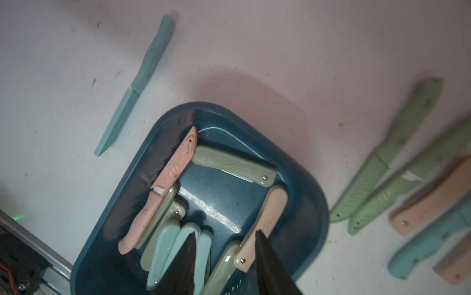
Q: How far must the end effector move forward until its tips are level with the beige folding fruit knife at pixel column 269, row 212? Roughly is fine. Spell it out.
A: seven centimetres
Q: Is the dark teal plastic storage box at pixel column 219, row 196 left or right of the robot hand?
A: left
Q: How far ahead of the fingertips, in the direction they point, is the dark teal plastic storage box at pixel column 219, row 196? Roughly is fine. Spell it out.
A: ten centimetres
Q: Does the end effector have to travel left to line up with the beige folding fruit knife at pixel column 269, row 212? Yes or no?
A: no
